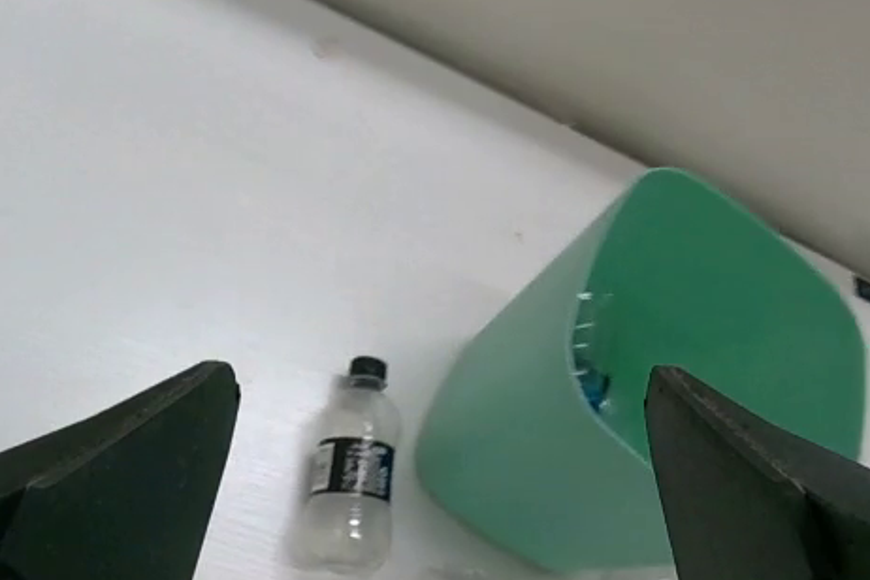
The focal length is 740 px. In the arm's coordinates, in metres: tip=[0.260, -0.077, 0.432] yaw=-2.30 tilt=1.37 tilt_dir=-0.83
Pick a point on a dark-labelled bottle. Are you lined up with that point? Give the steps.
Dark-labelled bottle: pixel (349, 467)
Going straight down, the gripper lands at: (179, 571)
Error right in the image ≈ 0.096 m
Error up in the image ≈ 0.068 m
Image right, in the arm's axes = (cos(yaw), sin(yaw)) = (cos(-2.30), sin(-2.30)) = (-0.666, -0.746)
Image up, in the arm's axes = (-sin(yaw), cos(yaw)) = (0.746, -0.666)
Move = error right × image right + error up × image up = 0.096 × (-0.666, -0.746) + 0.068 × (0.746, -0.666) = (-0.013, -0.117) m
Target = tip + move = (0.260, -0.077) + (-0.013, -0.117) = (0.247, -0.194) m
Length of the move = √((-0.013)² + (-0.117)²) = 0.118 m
Lined up (within 0.02 m)? 0.118 ≥ 0.02, so no
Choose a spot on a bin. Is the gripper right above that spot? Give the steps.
Bin: pixel (535, 439)
Going straight down, the gripper lands at: (179, 571)
Error right in the image ≈ 0.166 m
Error up in the image ≈ 0.065 m
Image right, in the arm's axes = (cos(yaw), sin(yaw)) = (cos(-2.30), sin(-2.30)) = (-0.666, -0.746)
Image up, in the arm's axes = (-sin(yaw), cos(yaw)) = (0.746, -0.666)
Move = error right × image right + error up × image up = 0.166 × (-0.666, -0.746) + 0.065 × (0.746, -0.666) = (-0.062, -0.167) m
Target = tip + move = (0.260, -0.077) + (-0.062, -0.167) = (0.198, -0.244) m
Length of the move = √((-0.062)² + (-0.167)²) = 0.178 m
Lined up (within 0.02 m)? 0.178 ≥ 0.02, so no
